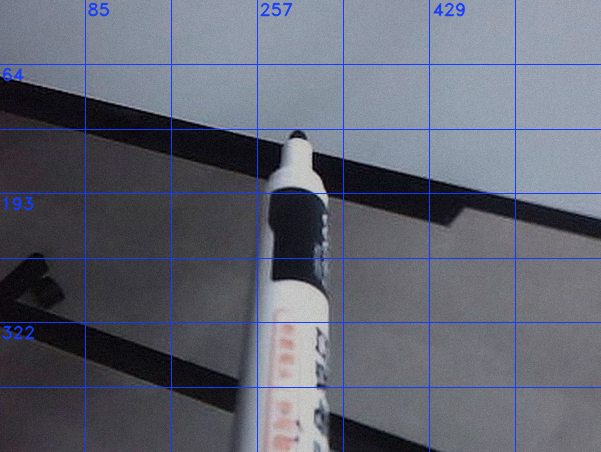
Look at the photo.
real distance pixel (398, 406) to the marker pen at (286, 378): 1.16 metres
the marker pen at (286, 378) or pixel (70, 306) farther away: Pixel (70, 306)
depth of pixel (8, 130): 2.07 metres
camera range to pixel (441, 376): 1.26 metres
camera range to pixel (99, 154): 1.93 metres
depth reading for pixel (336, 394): 1.25 metres
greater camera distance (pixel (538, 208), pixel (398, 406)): Pixel (398, 406)
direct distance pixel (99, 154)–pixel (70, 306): 0.56 metres
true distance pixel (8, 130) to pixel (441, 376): 1.44 metres
